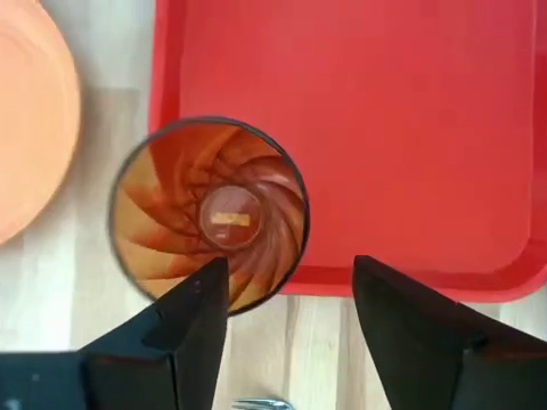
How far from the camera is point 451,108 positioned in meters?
0.320

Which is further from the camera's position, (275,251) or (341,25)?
(341,25)

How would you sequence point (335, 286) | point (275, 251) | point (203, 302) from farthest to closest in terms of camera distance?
point (335, 286), point (275, 251), point (203, 302)

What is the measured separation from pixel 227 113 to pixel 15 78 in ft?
0.618

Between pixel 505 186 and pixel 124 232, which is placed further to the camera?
pixel 505 186

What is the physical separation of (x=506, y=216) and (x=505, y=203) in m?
0.012

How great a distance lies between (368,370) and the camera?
1.040 feet

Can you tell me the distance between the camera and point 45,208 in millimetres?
309

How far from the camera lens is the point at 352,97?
317 mm

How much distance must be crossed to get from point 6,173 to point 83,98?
0.094 m

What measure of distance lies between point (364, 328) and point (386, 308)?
0.055 ft

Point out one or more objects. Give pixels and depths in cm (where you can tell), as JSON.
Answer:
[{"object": "cup", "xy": [210, 211]}, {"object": "tray floor", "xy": [382, 114], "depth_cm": 31.8}]

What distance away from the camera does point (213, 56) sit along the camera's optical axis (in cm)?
31.5

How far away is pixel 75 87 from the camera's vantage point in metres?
0.299

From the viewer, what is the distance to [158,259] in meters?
0.162

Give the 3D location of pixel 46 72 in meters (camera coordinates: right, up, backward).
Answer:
(-0.198, 0.115, -0.311)

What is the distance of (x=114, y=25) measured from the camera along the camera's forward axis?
0.314 m

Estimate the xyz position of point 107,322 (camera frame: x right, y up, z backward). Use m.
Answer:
(-0.143, -0.102, -0.310)
